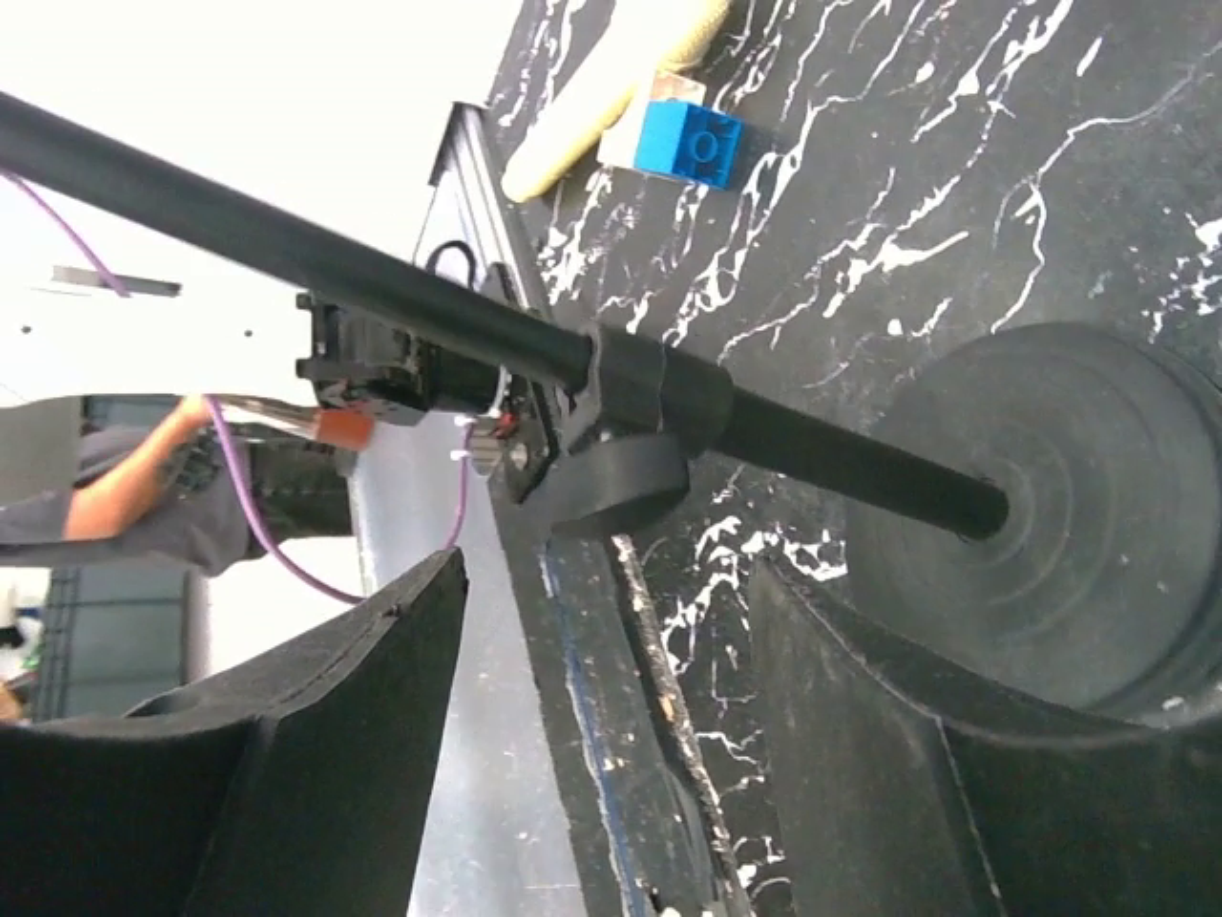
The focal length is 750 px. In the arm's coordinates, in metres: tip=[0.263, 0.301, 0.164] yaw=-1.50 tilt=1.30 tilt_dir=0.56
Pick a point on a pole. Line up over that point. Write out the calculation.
Pole: at (384, 287)
Where the gripper would land: (1007, 570)
Error right in the image: about -0.003 m
Error up in the image: about 0.050 m
Image right, in the arm's axes = (cos(yaw), sin(yaw)) = (cos(-1.50), sin(-1.50)) = (0.071, -0.997)
Image up, in the arm's axes = (-sin(yaw), cos(yaw)) = (0.997, 0.071)
Move = error right * image right + error up * image up = -0.003 * (0.071, -0.997) + 0.050 * (0.997, 0.071) = (0.050, 0.007) m
Target = tip + move = (0.263, 0.301) + (0.050, 0.007) = (0.313, 0.308) m
Distance to move = sqrt(0.050^2 + 0.007^2) = 0.050 m
Lined up already (within 0.02 m)? 0.050 >= 0.02, so no
